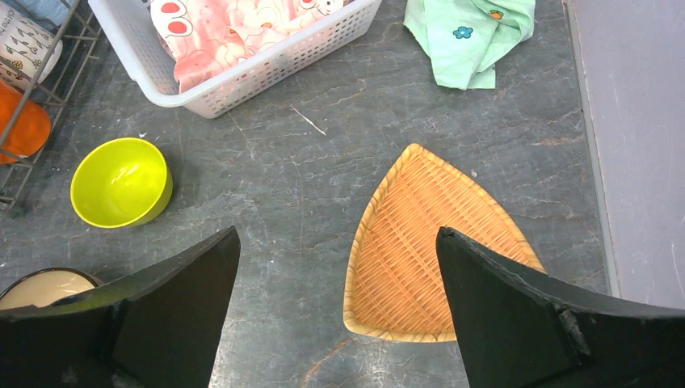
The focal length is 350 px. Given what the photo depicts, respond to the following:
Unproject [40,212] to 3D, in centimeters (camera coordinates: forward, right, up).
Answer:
(45.0, -39.1, -2.2)

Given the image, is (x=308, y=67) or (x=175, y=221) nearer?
(x=175, y=221)

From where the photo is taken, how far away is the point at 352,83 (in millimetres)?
499

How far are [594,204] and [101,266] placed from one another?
61.7 centimetres

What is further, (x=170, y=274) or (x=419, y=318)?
(x=419, y=318)

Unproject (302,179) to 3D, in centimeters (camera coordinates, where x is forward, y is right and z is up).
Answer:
(45.4, -5.0, 2.0)

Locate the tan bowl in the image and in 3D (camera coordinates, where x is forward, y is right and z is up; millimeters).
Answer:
(48,286), at (370, -314, -98)

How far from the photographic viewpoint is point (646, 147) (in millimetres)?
410

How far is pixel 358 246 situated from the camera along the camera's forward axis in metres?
0.384

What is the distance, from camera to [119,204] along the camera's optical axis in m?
0.439

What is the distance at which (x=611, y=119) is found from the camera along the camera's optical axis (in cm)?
46.5

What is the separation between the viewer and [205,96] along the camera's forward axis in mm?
406

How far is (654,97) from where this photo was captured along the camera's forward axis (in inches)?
15.89

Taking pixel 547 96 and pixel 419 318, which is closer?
pixel 419 318

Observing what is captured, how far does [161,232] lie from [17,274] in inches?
7.05

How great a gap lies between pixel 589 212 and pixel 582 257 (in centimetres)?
5.9

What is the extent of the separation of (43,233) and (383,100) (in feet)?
1.564

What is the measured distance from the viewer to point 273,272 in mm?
417
